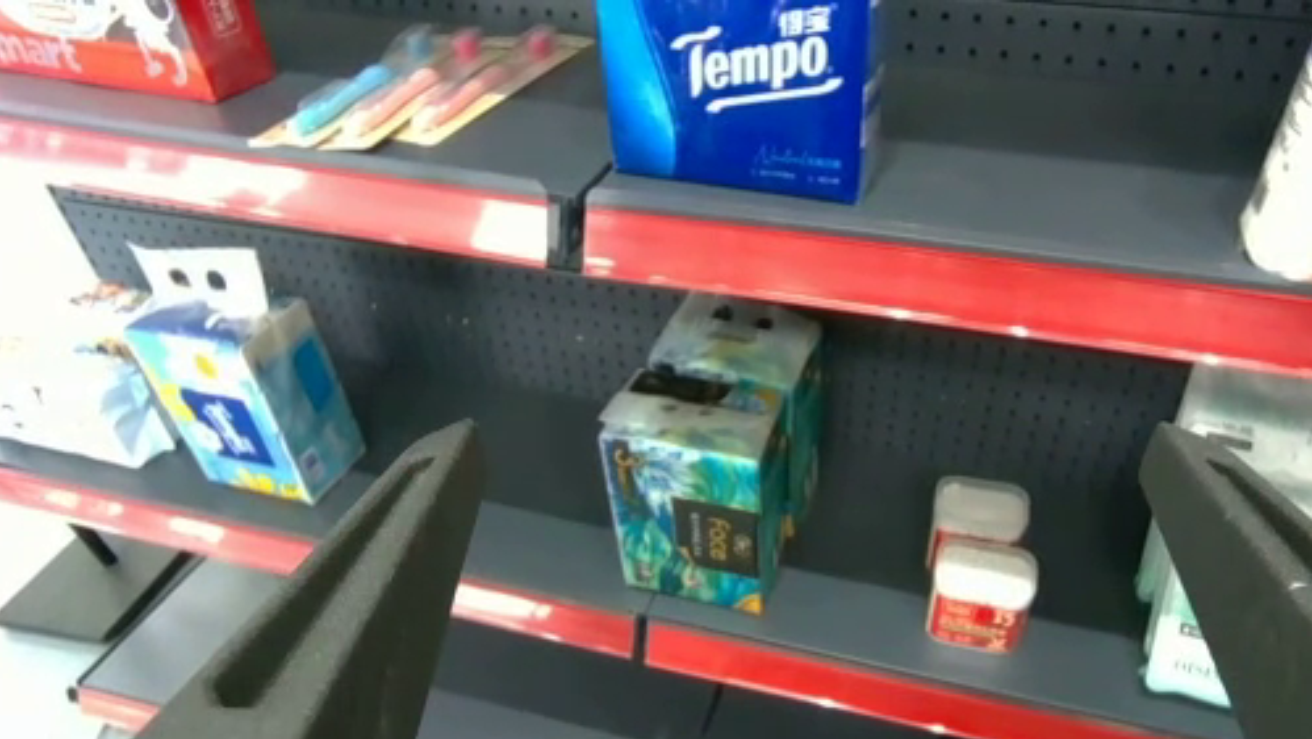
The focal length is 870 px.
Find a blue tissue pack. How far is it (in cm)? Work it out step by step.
Position in the image: (745, 80)
Opposite edges: (608, 101), (879, 101)
Apparent size = 879 - 608 = 271 px
Actual size ≈ 15.7 cm
Distance from the camera = focal length * actual size / apparent size = 870 * 15.7 / 271 = 50.4 cm
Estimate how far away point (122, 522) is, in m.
0.855
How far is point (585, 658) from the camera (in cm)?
111.7
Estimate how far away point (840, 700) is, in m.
0.726
